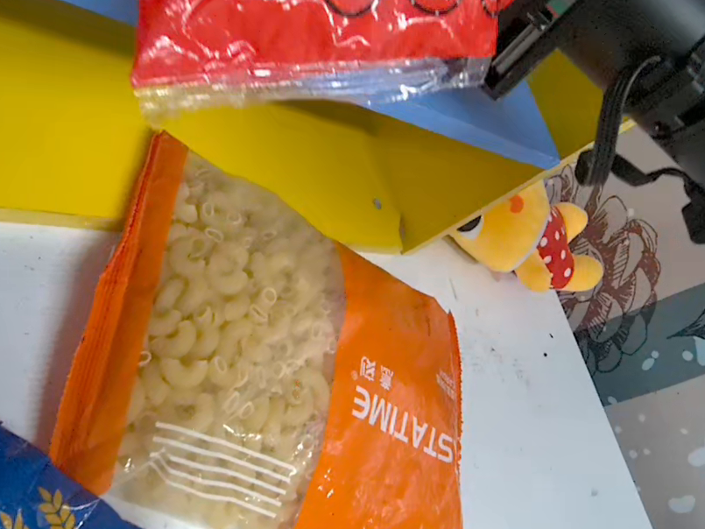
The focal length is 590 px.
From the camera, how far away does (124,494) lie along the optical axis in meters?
0.239

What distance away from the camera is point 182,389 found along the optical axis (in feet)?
0.843

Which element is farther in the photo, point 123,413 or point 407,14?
point 123,413

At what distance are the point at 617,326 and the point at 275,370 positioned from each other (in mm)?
565

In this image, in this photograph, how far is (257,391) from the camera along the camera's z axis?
0.281m

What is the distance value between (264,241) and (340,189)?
145 mm

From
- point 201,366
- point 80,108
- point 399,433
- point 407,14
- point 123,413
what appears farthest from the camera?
point 399,433

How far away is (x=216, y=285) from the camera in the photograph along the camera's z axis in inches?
11.26

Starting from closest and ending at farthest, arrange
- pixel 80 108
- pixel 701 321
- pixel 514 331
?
pixel 80 108, pixel 514 331, pixel 701 321

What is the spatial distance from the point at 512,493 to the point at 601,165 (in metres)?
0.311

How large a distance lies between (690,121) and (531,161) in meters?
0.173

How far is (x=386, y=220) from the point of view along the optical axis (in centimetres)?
48.2

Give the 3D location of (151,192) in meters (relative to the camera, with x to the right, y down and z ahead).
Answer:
(-0.105, -0.035, 0.297)

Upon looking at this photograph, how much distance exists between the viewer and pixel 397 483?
34.0 cm

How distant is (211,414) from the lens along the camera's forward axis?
26.1cm

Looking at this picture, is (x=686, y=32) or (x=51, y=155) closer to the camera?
(x=686, y=32)

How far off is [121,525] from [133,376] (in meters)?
0.057

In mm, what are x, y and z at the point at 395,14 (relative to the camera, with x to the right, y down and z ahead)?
(12, -69, 176)

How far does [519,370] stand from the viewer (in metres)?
0.566

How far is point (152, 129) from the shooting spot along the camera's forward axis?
1.109ft

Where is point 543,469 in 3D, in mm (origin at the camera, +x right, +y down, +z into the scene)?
(161, 164, 526)

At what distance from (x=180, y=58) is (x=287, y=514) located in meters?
0.212

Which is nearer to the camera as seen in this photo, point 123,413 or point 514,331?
point 123,413
